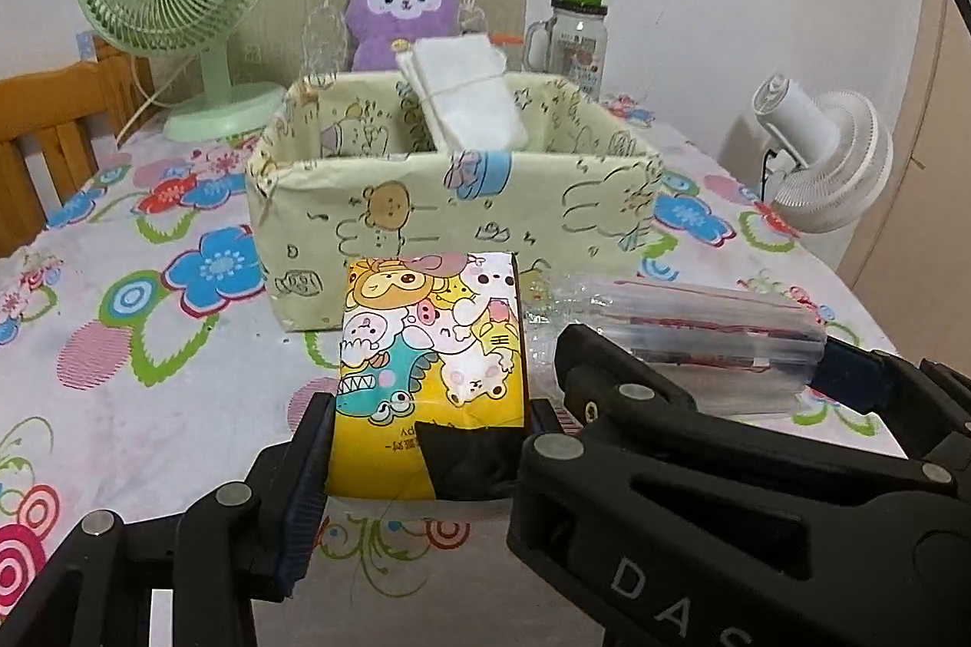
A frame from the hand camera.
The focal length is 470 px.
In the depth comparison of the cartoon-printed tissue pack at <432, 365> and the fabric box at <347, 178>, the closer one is the cartoon-printed tissue pack.
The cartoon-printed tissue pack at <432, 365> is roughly 4.4 cm across.
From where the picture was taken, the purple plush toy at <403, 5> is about 49.3 cm away.
